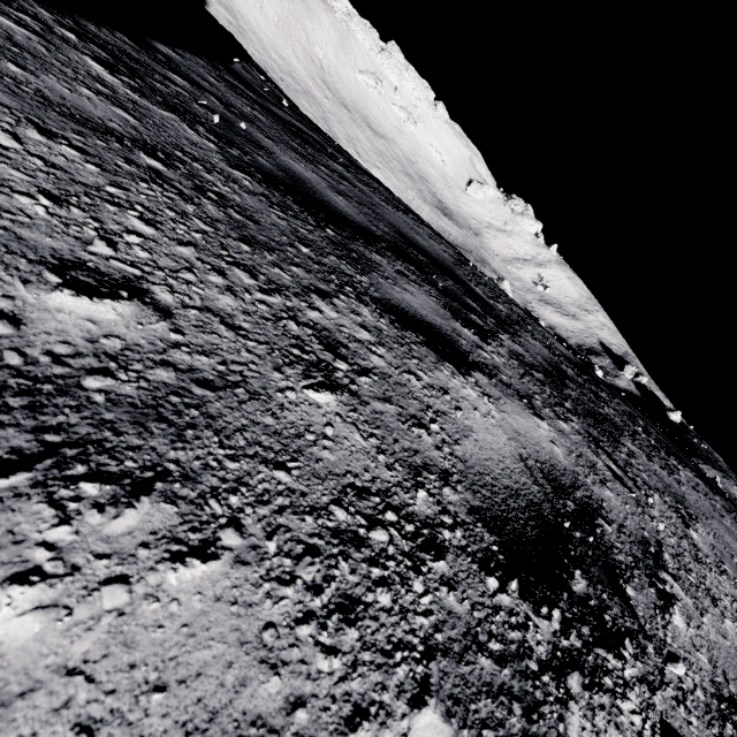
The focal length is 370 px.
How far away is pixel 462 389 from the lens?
1683 millimetres

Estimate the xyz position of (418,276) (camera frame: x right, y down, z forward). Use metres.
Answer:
(0.37, -0.67, 2.71)

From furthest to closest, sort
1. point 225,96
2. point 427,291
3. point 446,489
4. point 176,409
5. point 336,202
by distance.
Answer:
point 225,96 > point 336,202 > point 427,291 > point 446,489 > point 176,409

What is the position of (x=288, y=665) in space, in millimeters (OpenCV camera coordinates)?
(-128, 475, 591)

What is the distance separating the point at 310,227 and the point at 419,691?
189cm

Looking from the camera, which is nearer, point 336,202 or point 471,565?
point 471,565

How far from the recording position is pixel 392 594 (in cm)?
79

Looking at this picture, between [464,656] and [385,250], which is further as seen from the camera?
[385,250]

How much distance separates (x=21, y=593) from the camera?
46 centimetres

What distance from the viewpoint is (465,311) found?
9.48ft

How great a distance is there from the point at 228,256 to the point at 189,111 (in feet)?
5.06

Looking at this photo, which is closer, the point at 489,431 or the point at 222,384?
the point at 222,384

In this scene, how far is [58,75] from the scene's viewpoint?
138 cm

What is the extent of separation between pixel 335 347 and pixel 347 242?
1.14 m

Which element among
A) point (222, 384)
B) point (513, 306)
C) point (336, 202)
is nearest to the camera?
point (222, 384)

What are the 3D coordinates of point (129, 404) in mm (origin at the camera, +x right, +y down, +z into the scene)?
(-455, 69, 702)

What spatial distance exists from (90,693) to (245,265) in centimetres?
109

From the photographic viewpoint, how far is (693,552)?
7.36 feet

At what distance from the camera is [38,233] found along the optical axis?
823 mm

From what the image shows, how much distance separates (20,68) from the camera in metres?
1.23

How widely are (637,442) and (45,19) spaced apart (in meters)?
5.09

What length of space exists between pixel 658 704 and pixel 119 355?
175cm

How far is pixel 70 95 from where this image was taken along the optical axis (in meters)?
1.32
